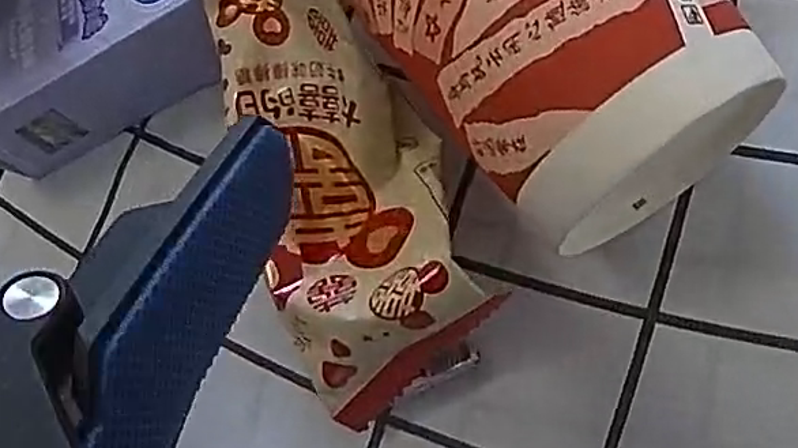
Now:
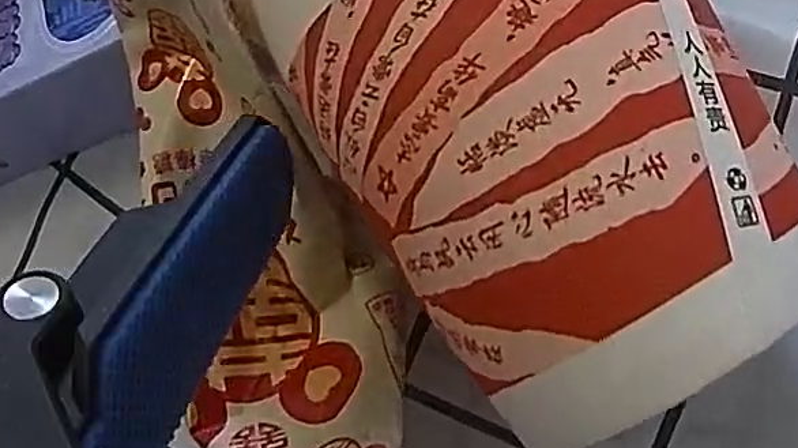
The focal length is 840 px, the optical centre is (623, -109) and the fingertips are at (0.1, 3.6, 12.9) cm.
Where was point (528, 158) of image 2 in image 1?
out of view
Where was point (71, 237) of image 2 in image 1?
[145, 188]
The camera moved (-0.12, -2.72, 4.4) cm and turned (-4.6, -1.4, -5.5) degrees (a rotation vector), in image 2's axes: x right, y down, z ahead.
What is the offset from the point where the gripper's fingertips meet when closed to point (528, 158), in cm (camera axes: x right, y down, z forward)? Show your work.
In image 1: out of view, so can't triangulate
Estimated depth ≈ 9.1 cm
Right of the camera = (x − centre x) × depth / focal length = (528 − 623) × 9.1 / 840 = -1.0 cm
Down from the camera = (y − centre y) × depth / focal length = (158 − (-109)) × 9.1 / 840 = 2.9 cm
Offset = (right, down, depth) − fingertips = (-1.0, 2.9, 9.1) − (0.1, 3.6, 12.9) = (-1.1, -0.7, -3.8) cm
Between the fingers? maybe
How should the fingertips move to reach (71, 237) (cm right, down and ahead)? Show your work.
In image 1: (145, 188)
Lens distortion: too large to triangulate
Estimated depth ≈ 14.4 cm
Right of the camera ≈ -12.2 cm
Down from the camera ≈ 7.6 cm
Offset = (right, down, depth) − fingertips = (-12.2, 7.6, 14.4) − (0.1, 3.6, 12.9) = (-12.3, 4.0, 1.5) cm
Between the fingers? no
